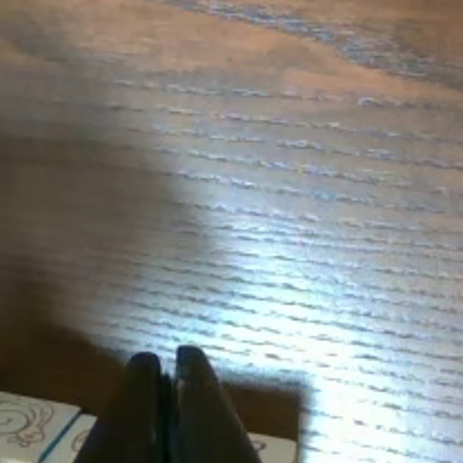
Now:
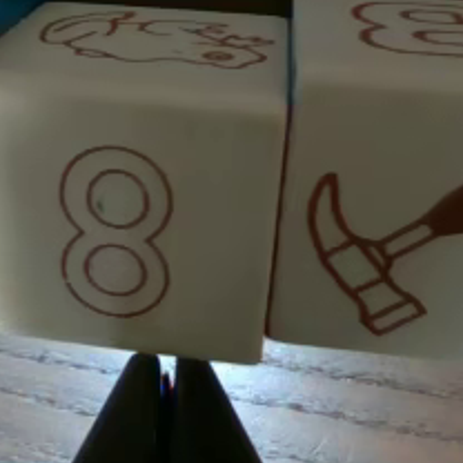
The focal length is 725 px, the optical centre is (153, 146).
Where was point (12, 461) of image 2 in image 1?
out of view
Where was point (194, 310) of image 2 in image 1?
out of view
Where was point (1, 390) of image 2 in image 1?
out of view
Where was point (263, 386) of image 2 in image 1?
out of view
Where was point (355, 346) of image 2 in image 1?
out of view
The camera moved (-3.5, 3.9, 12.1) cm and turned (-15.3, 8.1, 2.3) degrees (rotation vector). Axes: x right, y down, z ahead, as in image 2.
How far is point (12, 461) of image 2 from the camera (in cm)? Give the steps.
Match in image 1: out of view, so can't triangulate
Estimated depth: about 12.7 cm
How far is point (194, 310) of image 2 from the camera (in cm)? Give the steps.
Match in image 1: out of view, so can't triangulate
Estimated depth: about 6.9 cm
